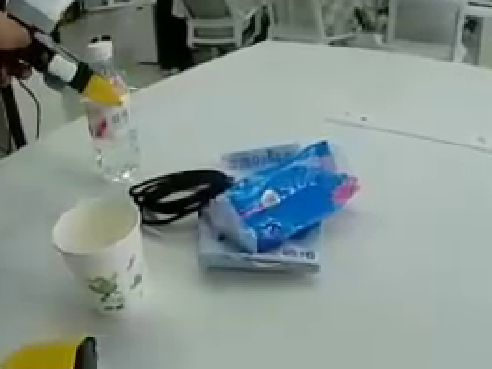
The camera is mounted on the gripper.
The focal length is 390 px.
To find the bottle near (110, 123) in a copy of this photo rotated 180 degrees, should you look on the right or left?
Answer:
right
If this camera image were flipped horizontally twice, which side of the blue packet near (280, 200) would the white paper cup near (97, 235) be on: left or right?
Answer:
left
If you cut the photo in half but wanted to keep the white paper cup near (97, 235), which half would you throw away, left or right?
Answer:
right
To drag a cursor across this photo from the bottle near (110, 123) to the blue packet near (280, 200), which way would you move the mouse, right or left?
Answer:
right
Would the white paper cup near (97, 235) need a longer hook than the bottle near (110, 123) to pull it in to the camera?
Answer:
no
